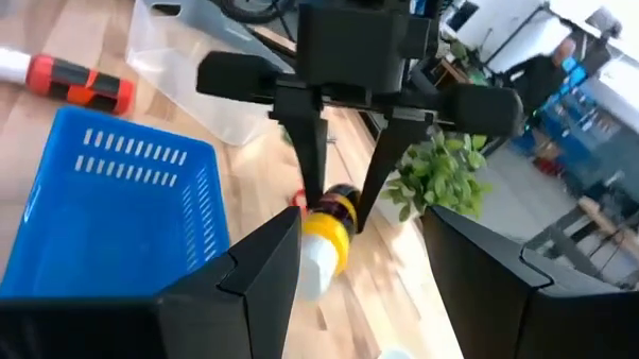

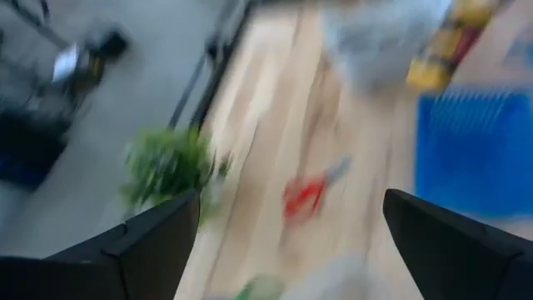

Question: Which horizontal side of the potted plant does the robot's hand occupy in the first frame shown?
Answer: Left.

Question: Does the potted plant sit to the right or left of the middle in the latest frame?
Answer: Left.

